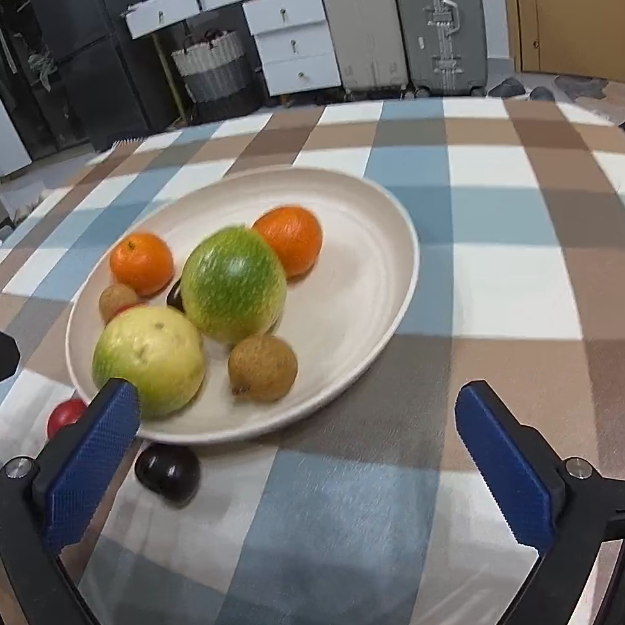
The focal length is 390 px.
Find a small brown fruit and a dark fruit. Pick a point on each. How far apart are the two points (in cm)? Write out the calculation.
Small brown fruit: at (264, 362), depth ≈ 17.0 cm
Dark fruit: at (168, 469), depth ≈ 14.6 cm
Offset across the image ≈ 6.0 cm
Depth offset = 17.0 - 14.6 = 2.4 cm
Total distance = √(offset across the image² + depth offset²) = √(6.0² + 2.4²) = 6.5 cm
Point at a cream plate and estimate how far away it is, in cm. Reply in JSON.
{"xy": [349, 304], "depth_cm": 21.6}
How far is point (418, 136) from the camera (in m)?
0.351
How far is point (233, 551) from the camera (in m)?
0.134
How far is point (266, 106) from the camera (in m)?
2.020
